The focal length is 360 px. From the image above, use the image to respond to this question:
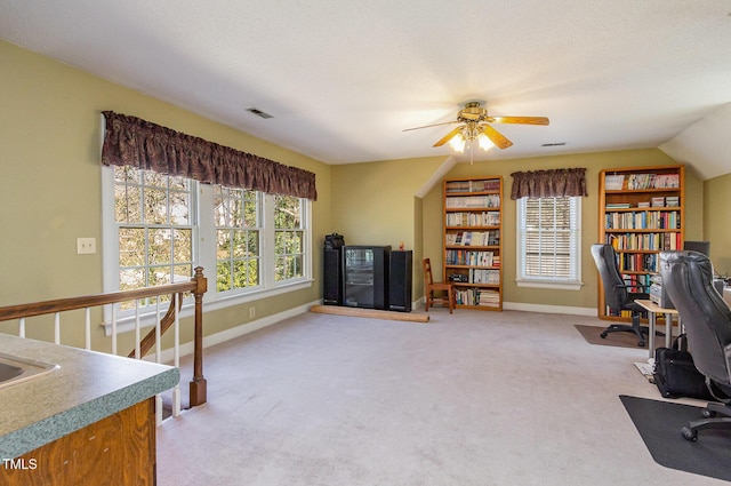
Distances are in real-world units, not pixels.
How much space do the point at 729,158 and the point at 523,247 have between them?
8.27 feet

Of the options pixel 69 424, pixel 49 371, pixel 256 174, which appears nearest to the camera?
pixel 69 424

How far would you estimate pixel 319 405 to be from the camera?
2498 millimetres

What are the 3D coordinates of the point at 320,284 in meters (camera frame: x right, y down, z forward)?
(-0.74, 0.67, 5.86)

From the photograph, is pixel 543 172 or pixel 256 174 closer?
pixel 256 174

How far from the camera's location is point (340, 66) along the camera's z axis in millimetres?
2615

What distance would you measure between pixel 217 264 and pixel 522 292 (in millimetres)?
4545

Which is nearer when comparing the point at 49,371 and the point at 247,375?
the point at 49,371

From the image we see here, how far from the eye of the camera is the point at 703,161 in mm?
4484

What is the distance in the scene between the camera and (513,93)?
3098 mm

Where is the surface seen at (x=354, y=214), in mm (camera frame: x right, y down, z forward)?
(-182, -478, 6012)

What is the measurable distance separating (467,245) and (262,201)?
3.32m

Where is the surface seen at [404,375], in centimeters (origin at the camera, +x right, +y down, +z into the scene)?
(33, 112, 304)

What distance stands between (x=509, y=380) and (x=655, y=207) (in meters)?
3.81

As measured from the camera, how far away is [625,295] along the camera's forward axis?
4.06m

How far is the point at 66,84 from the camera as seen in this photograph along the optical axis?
259 cm

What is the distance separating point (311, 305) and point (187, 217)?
2.50 meters

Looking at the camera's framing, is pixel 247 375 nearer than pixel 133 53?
No

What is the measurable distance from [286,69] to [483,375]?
2914 mm

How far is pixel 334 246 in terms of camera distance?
18.8 ft

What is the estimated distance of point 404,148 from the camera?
16.5 feet

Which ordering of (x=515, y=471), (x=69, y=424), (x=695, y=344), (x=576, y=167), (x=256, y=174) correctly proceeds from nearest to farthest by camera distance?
(x=69, y=424)
(x=515, y=471)
(x=695, y=344)
(x=256, y=174)
(x=576, y=167)

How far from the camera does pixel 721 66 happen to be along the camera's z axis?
2613mm
